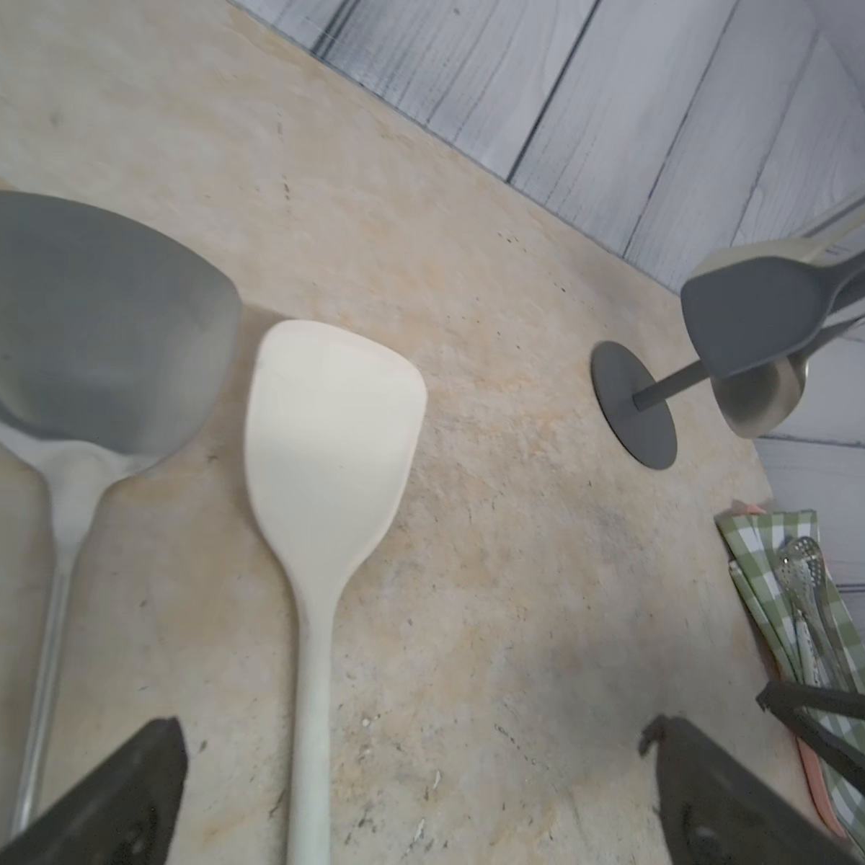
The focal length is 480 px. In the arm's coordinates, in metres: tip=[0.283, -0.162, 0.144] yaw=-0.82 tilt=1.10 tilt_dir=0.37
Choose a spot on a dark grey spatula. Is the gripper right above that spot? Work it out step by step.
Dark grey spatula: at (742, 315)
Spot straight below the gripper: (210, 738)
Offset right in the image ≈ 0.314 m
Offset up in the image ≈ 0.271 m
Image right, in the arm's axes = (cos(yaw), sin(yaw)) = (cos(-0.82), sin(-0.82)) = (0.682, -0.731)
Image up, in the arm's axes = (-sin(yaw), cos(yaw)) = (0.731, 0.682)
Move = offset right · image right + offset up · image up = 0.314 · (0.682, -0.731) + 0.271 · (0.731, 0.682) = (0.412, -0.045) m
New position = tip + move = (0.283, -0.162) + (0.412, -0.045) = (0.695, -0.207) m
Distance to move = √(0.412² + (-0.045)²) = 0.414 m
Lined up (within 0.02 m)? 0.414 ≥ 0.02, so no
